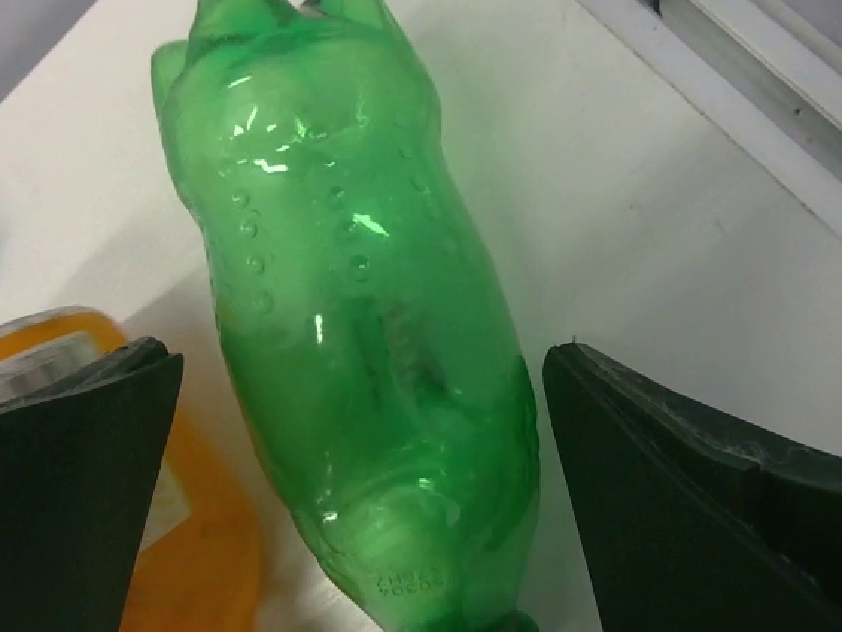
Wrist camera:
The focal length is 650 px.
Give me the fingertip distance to the bottle at (361, 312).
41 millimetres
